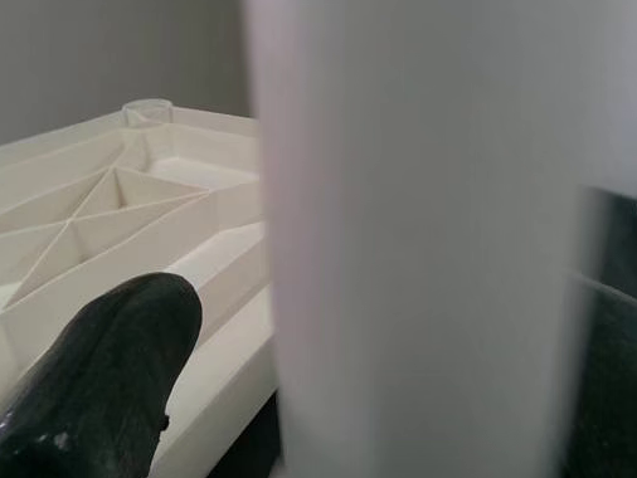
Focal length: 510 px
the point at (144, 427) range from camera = 3 in
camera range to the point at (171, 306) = 3 in
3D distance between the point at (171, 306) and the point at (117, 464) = 1 in
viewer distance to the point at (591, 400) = 3 in
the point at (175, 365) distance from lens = 3 in
